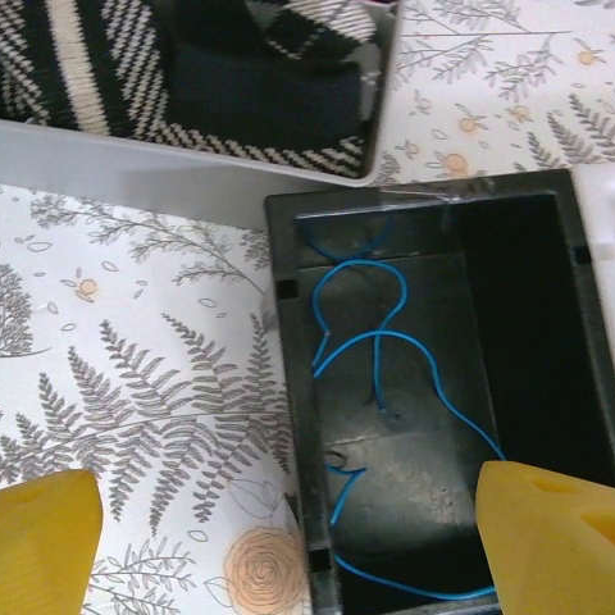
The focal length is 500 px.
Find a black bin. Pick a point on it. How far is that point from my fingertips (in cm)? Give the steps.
Where the fingertips would meet: pixel (286, 490), depth ≈ 9.4 cm
Black bin: pixel (491, 253), depth ≈ 23.3 cm
Forward = object depth − fingertip depth = 23.3 − 9.4 = 13.9 cm
Right of the fingertips ≈ 9.8 cm
Down from the fingertips ≈ -6.0 cm
Total distance = √(forward² + right² + down²) = √(13.9² + 9.8² + (-6.0)²) = 18.0 cm
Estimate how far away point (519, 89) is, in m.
0.284
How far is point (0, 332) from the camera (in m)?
0.238
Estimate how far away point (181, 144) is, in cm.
18.7
